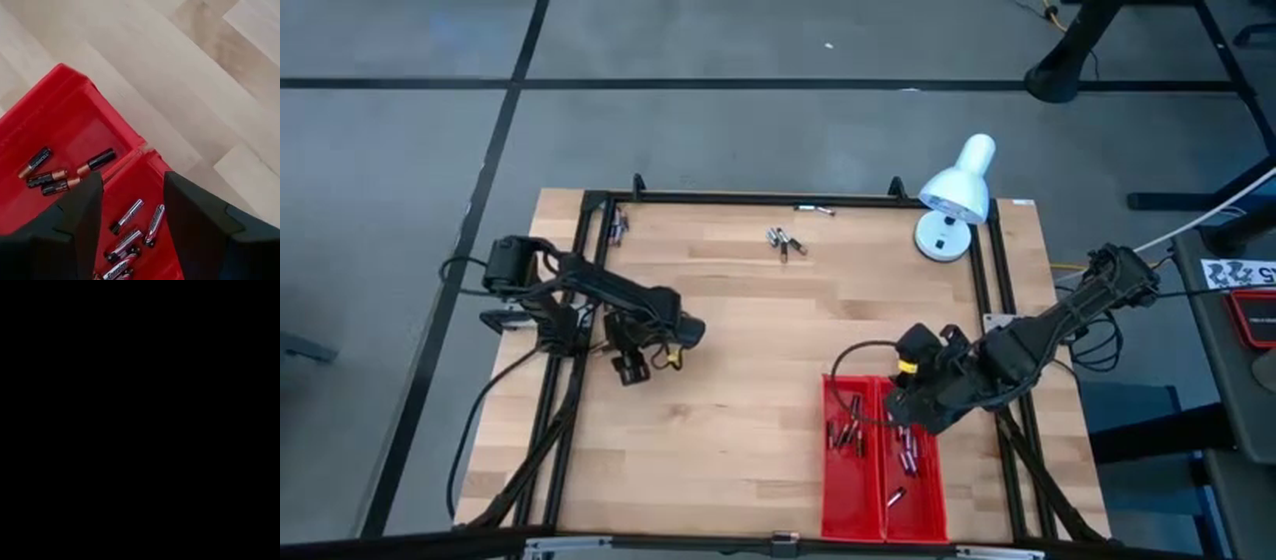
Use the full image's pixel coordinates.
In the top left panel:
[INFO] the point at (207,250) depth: 7.2 cm
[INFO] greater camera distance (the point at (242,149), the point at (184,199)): The point at (242,149)
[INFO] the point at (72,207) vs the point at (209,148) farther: The point at (209,148)
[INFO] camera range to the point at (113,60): 32.1 cm
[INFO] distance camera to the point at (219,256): 6.7 cm
